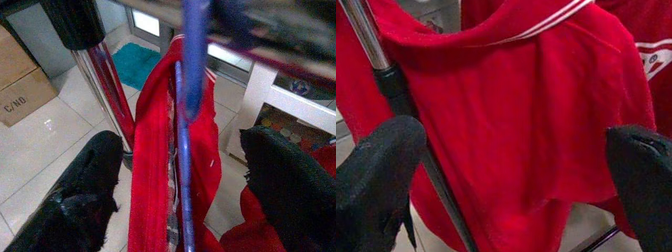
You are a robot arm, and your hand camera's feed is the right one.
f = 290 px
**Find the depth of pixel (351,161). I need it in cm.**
7.0

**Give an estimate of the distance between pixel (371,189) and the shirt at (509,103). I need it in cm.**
23.6

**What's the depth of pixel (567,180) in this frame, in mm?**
334

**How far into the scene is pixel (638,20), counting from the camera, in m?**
0.350

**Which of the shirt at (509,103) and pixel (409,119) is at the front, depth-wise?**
pixel (409,119)

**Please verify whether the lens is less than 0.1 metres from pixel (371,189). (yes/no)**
yes

